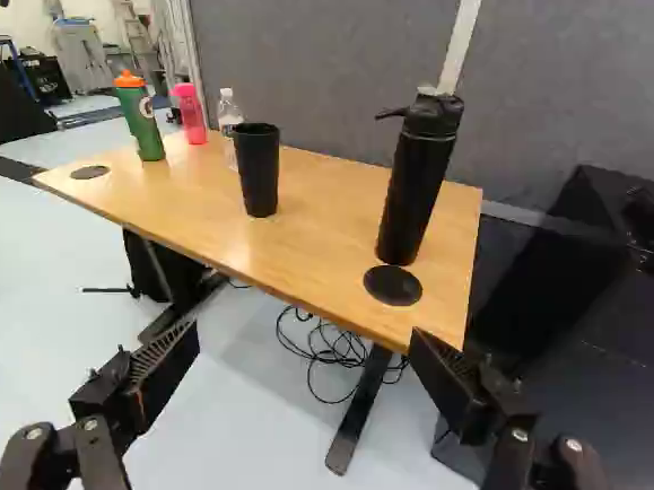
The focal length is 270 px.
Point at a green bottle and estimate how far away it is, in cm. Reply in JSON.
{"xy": [140, 121], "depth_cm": 71.7}
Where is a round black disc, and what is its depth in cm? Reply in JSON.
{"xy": [392, 285], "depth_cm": 43.2}
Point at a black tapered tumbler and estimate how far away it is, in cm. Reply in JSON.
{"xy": [256, 175], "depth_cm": 51.8}
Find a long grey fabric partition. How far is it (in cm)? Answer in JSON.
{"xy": [315, 54], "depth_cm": 76.0}
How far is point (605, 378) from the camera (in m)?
0.42
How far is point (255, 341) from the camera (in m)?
1.15
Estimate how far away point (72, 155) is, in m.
2.79
